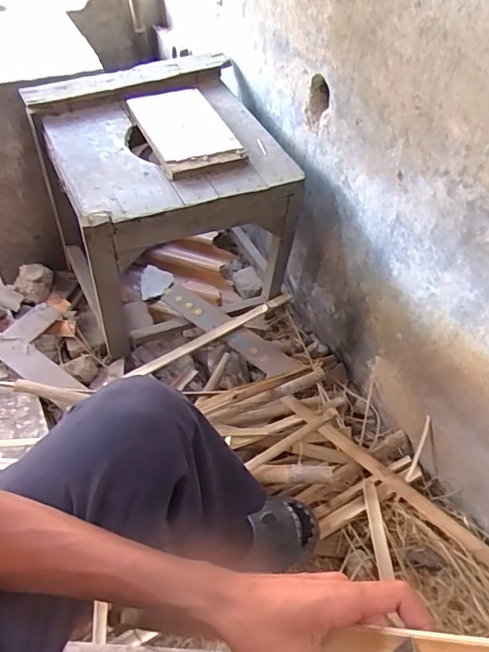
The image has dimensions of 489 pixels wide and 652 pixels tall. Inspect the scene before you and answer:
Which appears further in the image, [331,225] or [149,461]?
[331,225]

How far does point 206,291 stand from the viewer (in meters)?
1.330

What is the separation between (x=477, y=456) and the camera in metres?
0.887

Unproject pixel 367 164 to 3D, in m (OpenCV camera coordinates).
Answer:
(0.216, -0.284, 0.882)

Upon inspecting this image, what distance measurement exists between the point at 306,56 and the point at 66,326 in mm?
761

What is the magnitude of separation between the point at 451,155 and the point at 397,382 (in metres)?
0.475

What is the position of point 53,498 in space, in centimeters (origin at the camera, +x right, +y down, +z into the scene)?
(-16.9, 15.2, 44.4)

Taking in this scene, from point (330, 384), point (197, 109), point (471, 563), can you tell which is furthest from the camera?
point (330, 384)

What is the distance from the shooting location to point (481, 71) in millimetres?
629

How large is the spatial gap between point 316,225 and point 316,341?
0.303 meters

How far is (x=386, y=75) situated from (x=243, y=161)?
0.298 metres

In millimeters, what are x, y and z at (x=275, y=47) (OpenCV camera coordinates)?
(62, -557, 1006)

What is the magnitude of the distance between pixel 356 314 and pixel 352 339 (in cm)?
7.4

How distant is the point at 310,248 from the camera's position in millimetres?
1142

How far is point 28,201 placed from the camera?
3.788ft

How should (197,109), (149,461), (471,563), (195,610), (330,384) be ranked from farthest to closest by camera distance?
(330,384)
(197,109)
(471,563)
(149,461)
(195,610)

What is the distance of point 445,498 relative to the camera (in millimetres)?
988

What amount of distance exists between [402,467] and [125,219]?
723 mm

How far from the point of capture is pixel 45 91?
1.010 m

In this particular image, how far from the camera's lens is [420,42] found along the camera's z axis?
0.698 meters

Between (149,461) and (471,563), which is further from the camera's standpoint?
(471,563)

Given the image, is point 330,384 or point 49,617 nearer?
point 49,617

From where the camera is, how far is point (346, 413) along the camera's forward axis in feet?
3.651
